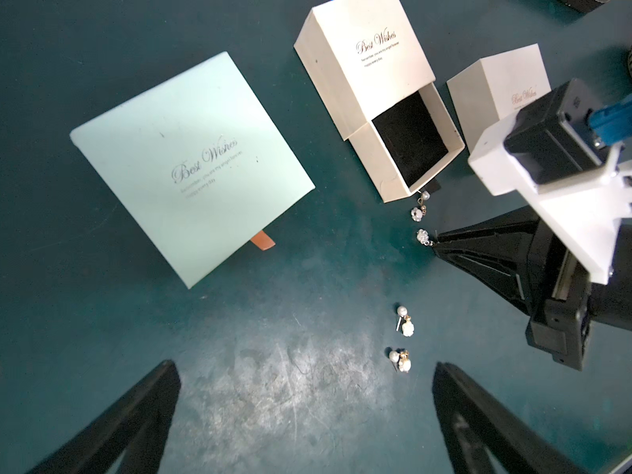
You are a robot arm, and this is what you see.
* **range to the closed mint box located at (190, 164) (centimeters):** 13.6
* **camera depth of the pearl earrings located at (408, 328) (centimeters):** 22.6
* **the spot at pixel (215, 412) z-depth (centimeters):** 16.8
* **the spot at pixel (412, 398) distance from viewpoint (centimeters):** 22.8
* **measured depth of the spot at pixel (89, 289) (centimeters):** 14.6
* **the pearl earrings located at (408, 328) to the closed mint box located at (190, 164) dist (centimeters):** 20.0
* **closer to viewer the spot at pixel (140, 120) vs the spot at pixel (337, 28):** spot at pixel (140, 120)
